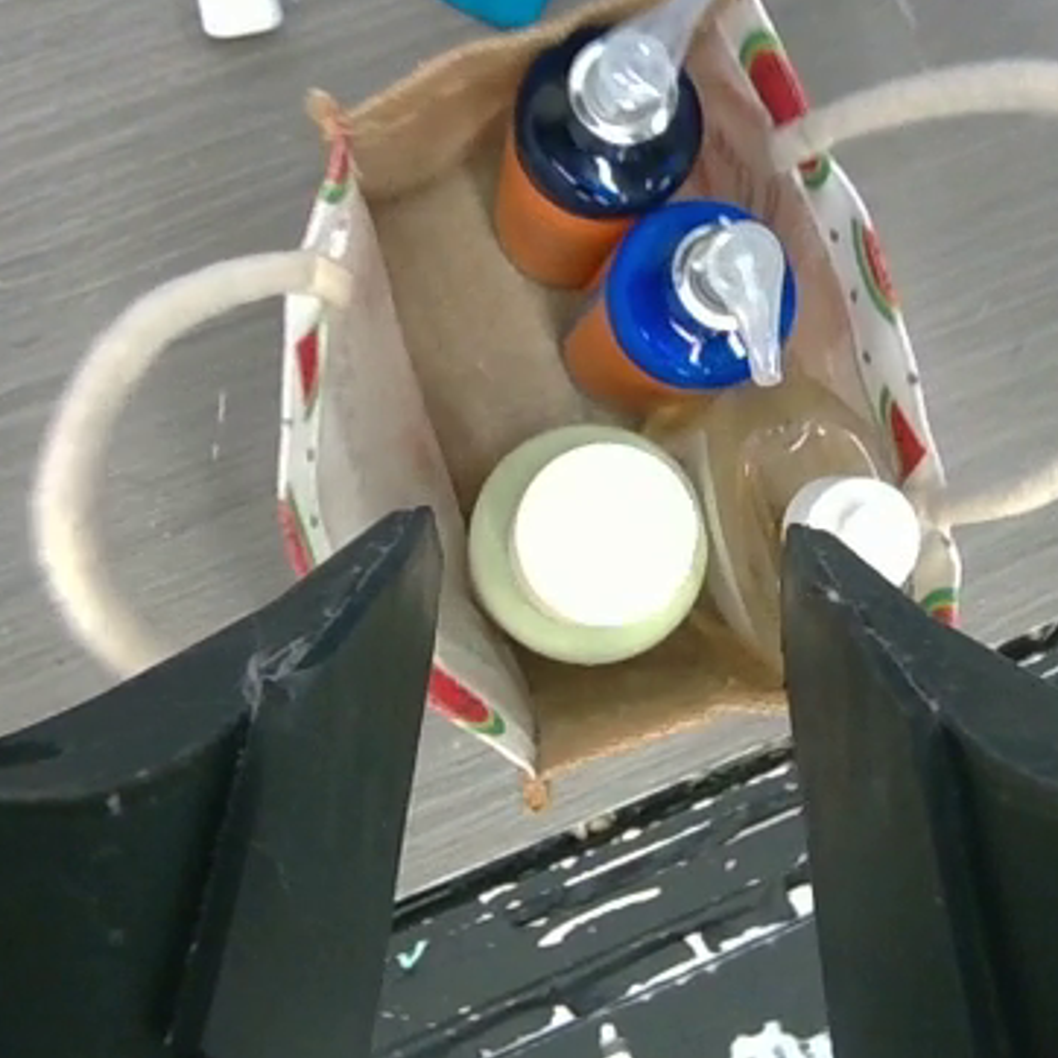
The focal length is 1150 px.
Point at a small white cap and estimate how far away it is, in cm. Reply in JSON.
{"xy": [606, 524], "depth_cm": 29.7}
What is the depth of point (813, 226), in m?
0.337
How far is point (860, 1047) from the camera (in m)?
0.101
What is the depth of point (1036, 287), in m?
0.486
